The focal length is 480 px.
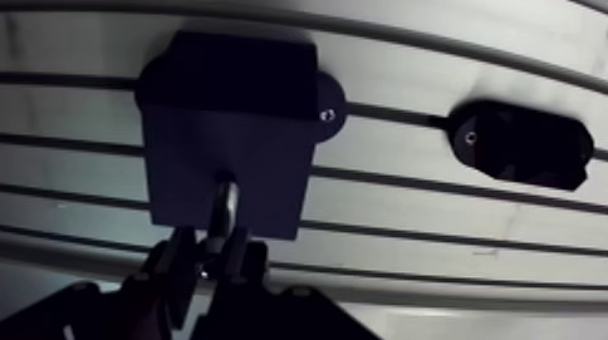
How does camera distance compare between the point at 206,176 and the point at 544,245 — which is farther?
the point at 544,245

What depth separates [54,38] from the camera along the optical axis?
0.239 m

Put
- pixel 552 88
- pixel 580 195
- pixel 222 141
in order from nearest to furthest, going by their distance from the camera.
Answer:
pixel 222 141 < pixel 552 88 < pixel 580 195

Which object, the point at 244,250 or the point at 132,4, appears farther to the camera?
the point at 132,4

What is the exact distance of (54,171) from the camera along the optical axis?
30.6 cm

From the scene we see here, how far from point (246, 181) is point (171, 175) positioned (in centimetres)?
3.5

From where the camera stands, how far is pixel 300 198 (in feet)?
0.733

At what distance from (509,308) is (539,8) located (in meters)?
0.284

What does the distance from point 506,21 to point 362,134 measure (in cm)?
10.8

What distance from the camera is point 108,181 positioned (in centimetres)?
31.2

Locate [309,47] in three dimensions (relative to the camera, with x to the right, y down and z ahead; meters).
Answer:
(0.003, -0.064, 0.244)

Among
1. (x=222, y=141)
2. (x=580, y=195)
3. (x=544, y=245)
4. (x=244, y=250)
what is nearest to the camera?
(x=244, y=250)

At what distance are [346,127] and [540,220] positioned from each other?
175mm

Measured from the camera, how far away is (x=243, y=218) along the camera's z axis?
0.231 meters

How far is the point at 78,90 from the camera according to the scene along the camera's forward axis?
0.866 ft

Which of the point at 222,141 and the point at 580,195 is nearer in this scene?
the point at 222,141

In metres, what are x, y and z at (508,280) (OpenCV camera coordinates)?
(0.181, 0.096, 0.391)

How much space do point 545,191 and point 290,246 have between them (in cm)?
19.2

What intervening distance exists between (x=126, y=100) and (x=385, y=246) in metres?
0.209

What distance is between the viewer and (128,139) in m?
0.288

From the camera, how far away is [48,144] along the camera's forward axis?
293 millimetres

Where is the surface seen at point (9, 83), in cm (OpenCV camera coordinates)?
(-18.4, -5.7, 25.8)

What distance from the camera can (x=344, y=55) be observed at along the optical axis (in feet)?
0.824
